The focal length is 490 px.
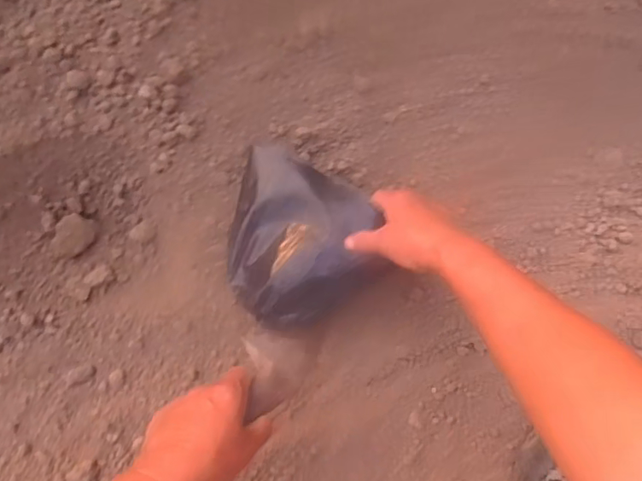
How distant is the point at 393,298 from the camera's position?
0.54 m

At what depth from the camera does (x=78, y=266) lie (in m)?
0.61

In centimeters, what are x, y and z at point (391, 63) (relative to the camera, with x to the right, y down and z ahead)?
(7.8, -19.5, 53.1)

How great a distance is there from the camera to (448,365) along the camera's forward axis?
53.8 centimetres

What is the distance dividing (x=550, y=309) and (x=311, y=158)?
322 millimetres

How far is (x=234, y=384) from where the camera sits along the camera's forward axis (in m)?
0.40

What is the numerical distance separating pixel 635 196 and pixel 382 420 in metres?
0.39

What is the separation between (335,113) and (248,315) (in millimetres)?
239

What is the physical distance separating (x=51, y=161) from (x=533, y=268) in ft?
1.85

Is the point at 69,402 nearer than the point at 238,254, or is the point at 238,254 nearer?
the point at 238,254

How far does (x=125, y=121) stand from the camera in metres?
0.55

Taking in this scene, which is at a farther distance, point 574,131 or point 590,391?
point 574,131

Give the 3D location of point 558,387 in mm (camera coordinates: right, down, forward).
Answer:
(134, 83, 265)

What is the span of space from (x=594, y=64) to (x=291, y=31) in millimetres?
334

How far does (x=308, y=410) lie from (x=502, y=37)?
1.525 ft

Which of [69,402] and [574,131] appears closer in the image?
[574,131]

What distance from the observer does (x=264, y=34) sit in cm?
52.7

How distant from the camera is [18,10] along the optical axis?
1.741 ft

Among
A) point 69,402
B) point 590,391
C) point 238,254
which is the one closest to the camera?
point 590,391

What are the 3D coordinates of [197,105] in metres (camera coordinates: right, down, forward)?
(-0.134, -0.148, 0.539)

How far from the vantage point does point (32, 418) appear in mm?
619

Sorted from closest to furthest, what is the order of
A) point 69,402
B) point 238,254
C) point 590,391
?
point 590,391, point 238,254, point 69,402

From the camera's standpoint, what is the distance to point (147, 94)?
0.53 m
